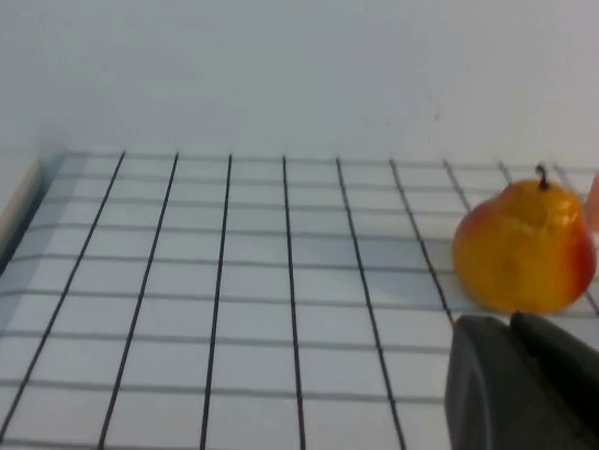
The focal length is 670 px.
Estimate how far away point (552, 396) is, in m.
0.087
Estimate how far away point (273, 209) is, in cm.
46.9
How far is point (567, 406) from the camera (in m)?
0.085
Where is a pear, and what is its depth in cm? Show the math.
Location: (524, 247)
Endpoints: (491, 197), (564, 308)
Apparent size = √((564 − 491)² + (308 − 197)²) = 133 px
Physical size ≈ 7.1 cm
Distance = focal length × physical size / apparent size = 670 × 7.1 / 133 = 35.8 cm
